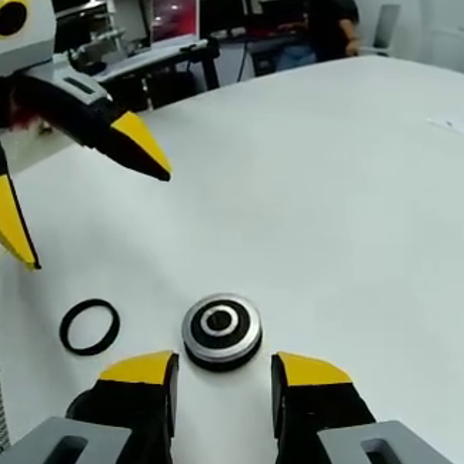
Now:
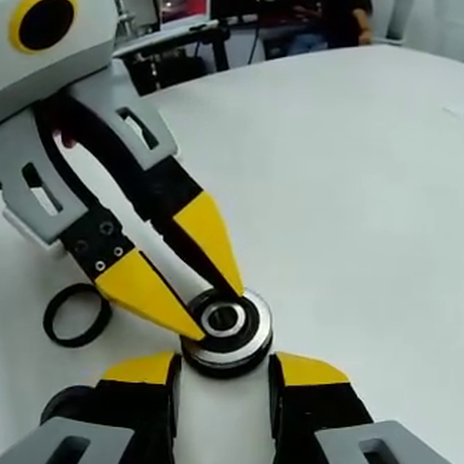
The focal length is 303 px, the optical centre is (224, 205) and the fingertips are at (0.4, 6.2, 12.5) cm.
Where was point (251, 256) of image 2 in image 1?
[245, 264]
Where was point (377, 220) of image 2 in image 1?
[362, 229]
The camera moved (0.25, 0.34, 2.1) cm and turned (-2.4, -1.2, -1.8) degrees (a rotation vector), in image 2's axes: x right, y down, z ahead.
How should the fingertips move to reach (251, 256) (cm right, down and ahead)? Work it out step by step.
Same point in image 1: (245, 264)
Lens distortion: small
With the camera's turn undone = (245, 264) rotated by (2.4, 1.2, 1.8) degrees = (250, 252)
Parallax in y = 252 − 256 = -4 px, too small to triangulate
Depth by eye ≈ 18.2 cm
Right of the camera = (x − centre x) × depth ÷ focal length = (251 − 224) × 18.2 ÷ 303 = 1.6 cm
Down from the camera = (y − centre y) × depth ÷ focal length = (256 − 205) × 18.2 ÷ 303 = 3.1 cm
Offset = (right, down, depth) − fingertips = (1.6, 3.1, 18.2) − (0.4, 6.2, 12.5) = (1.2, -3.1, 5.7) cm
Between the fingers? no
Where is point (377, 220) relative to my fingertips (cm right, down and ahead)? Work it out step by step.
Same point in image 1: (362, 229)
Lens distortion: too large to triangulate
Depth by eye ≈ 18.9 cm
Right of the camera ≈ 10.5 cm
Down from the camera ≈ 1.1 cm
Offset = (right, down, depth) − fingertips = (10.5, 1.1, 18.9) − (0.4, 6.2, 12.5) = (10.1, -5.1, 6.4) cm
Between the fingers? no
